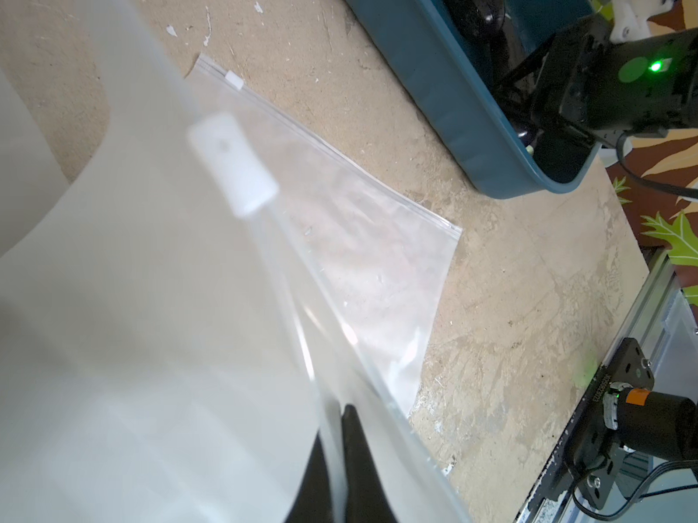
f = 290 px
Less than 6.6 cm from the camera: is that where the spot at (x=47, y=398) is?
no
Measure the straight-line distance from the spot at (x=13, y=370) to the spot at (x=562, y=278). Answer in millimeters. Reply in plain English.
The spot at (x=13, y=370) and the spot at (x=562, y=278) are 479 mm apart.
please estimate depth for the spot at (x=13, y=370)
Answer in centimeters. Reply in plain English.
The z-distance from the camera to the spot at (x=13, y=370) is 14.2 cm.
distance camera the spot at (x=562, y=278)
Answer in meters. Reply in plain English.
In this image, the depth of the spot at (x=562, y=278) is roughly 0.363 m.
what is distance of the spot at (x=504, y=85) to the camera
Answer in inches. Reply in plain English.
The spot at (x=504, y=85) sits 11.7 in from the camera.
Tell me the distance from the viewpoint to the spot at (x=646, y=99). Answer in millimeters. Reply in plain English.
Along the camera's viewing axis, the spot at (x=646, y=99) is 199 mm out.
